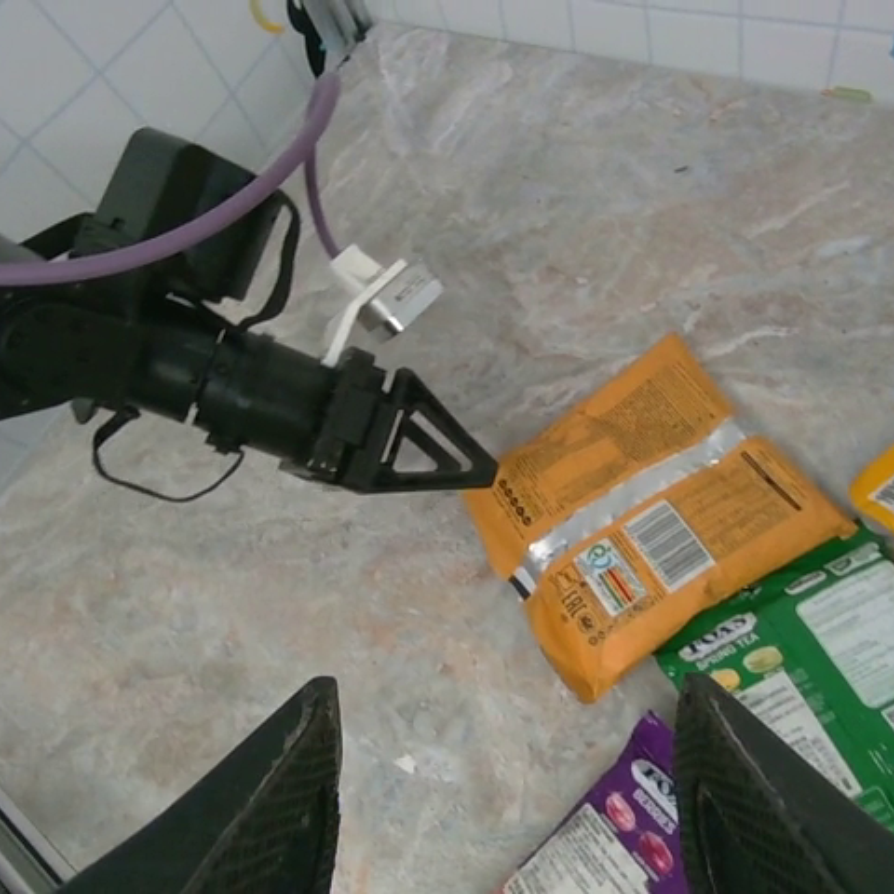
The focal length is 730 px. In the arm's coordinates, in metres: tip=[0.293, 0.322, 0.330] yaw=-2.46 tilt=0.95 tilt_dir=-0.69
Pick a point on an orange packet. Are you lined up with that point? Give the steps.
Orange packet: pixel (654, 503)
Spot straight below the gripper: (678, 787)
Error right in the image: about 0.005 m, after correcting for the viewing angle (in raw pixels, the point is left of the landing spot)
Error up in the image: about 0.141 m
Image right, in the arm's axes = (cos(yaw), sin(yaw)) = (cos(-2.46), sin(-2.46)) = (-0.777, -0.630)
Image up, in the arm's axes = (-sin(yaw), cos(yaw)) = (0.630, -0.777)
Move = error right * image right + error up * image up = 0.005 * (-0.777, -0.630) + 0.141 * (0.630, -0.777) = (0.085, -0.113) m
Goal = tip + move = (0.293, 0.322) + (0.085, -0.113) = (0.378, 0.209) m
Length of the move = sqrt(0.085^2 + (-0.113)^2) = 0.141 m
Lined up (within 0.02 m)? 0.141 >= 0.02, so no
